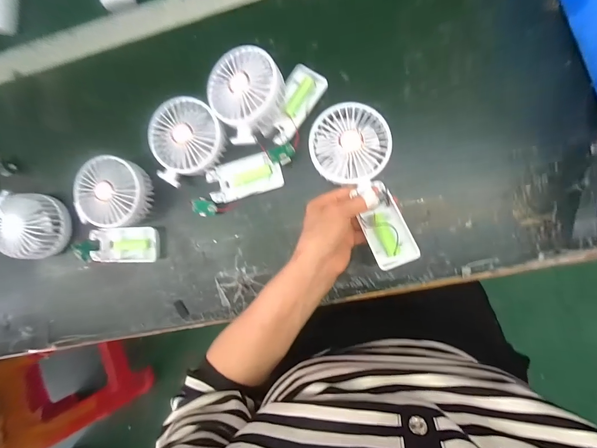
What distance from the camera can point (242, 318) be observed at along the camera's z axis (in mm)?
321

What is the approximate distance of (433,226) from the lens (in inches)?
13.44

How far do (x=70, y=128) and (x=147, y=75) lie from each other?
0.146 meters

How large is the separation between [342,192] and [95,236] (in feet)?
1.088

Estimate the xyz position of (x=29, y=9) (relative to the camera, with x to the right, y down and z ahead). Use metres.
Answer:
(-0.422, -0.337, 0.452)

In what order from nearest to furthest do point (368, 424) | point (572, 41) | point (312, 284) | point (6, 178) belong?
point (368, 424), point (312, 284), point (572, 41), point (6, 178)

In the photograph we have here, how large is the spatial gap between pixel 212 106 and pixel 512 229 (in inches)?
14.62

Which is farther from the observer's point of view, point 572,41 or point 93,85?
point 93,85

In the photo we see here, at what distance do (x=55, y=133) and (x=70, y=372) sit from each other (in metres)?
1.238

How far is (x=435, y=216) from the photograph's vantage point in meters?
0.340

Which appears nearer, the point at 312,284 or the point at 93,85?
the point at 312,284

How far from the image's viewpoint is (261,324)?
0.302 meters

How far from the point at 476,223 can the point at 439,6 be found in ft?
0.846

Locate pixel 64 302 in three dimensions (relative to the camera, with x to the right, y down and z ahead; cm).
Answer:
(-33.0, 11.1, 40.7)

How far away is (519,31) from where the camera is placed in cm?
32.5

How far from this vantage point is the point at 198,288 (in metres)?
0.382

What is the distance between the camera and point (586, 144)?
1.048 ft

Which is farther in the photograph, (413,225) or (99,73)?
(99,73)

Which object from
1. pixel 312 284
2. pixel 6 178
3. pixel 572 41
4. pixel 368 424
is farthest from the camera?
pixel 6 178

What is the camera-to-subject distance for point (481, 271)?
33.4cm

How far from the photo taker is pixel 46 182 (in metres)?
0.419

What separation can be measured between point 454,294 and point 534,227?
39.4 centimetres

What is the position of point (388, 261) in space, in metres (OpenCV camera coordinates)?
(0.093, 0.039, 0.297)
